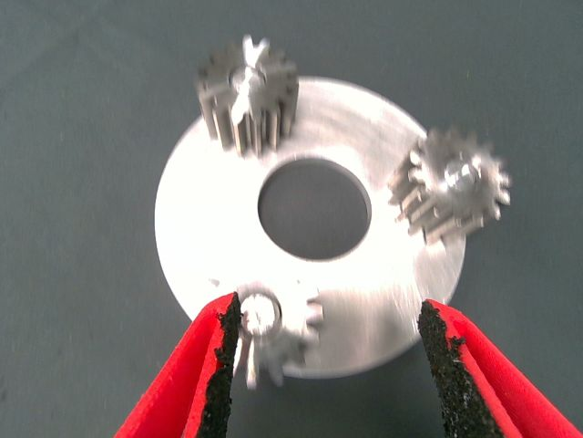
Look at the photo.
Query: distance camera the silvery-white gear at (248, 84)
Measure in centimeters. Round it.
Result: ~14 cm
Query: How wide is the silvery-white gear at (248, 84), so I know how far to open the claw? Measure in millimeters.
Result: ~40 mm
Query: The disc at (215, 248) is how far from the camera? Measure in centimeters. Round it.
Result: ~15 cm
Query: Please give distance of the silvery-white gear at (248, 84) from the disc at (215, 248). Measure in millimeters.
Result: ~67 mm
